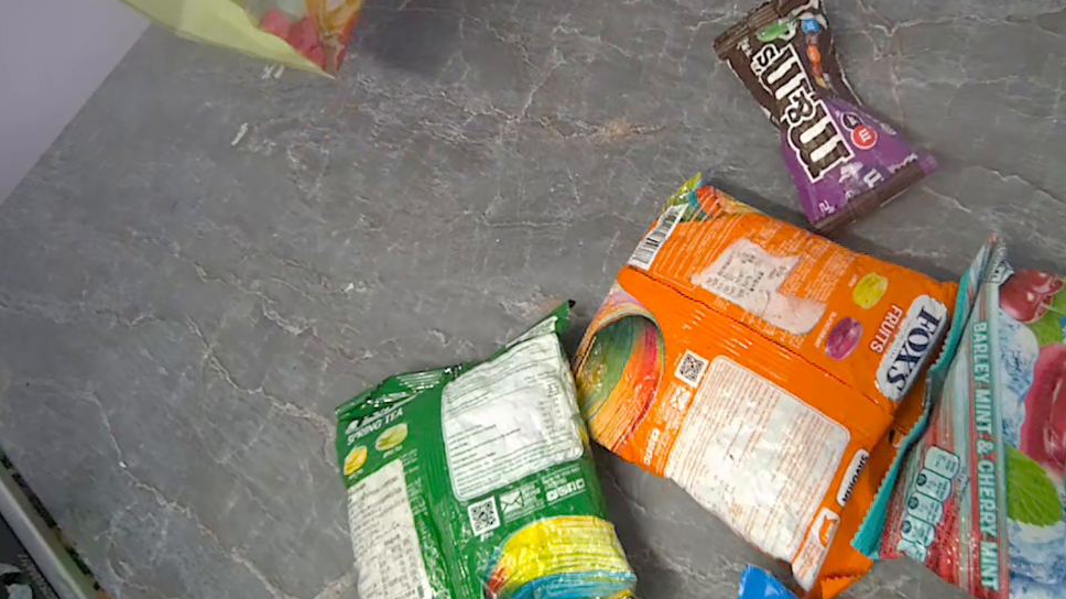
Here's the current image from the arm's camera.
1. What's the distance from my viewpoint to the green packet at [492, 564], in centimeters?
30.1 centimeters
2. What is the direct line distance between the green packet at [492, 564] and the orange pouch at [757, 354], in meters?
0.134 meters
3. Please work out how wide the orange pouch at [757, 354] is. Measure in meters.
0.138 meters
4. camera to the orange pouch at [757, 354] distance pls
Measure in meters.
0.302 meters
